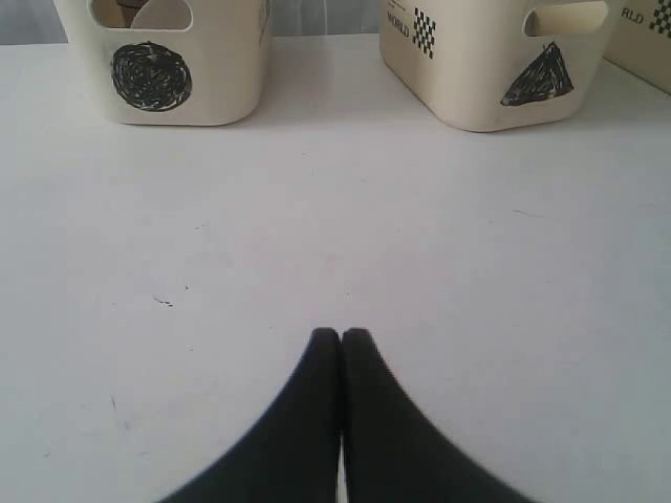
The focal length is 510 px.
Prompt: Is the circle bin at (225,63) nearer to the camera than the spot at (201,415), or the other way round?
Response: The spot at (201,415) is closest.

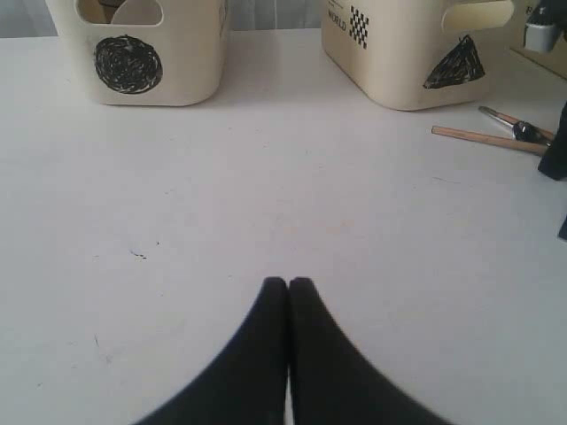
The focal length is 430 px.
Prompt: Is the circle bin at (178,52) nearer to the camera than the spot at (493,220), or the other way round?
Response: The spot at (493,220) is closest.

